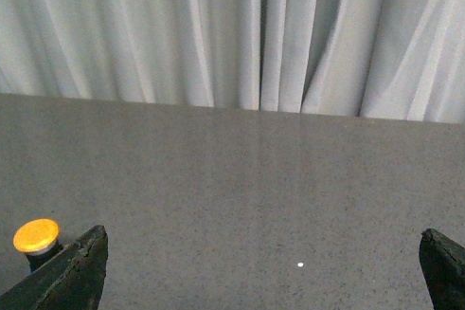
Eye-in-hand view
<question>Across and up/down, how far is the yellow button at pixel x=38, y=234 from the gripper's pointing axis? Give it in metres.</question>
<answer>Left 0.178 m, down 0.154 m</answer>
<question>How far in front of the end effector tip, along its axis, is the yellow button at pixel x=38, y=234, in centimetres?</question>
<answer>17.0 cm</answer>
